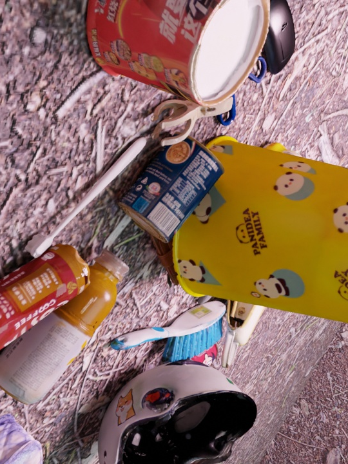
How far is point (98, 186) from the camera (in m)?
0.614
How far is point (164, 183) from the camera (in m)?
0.652
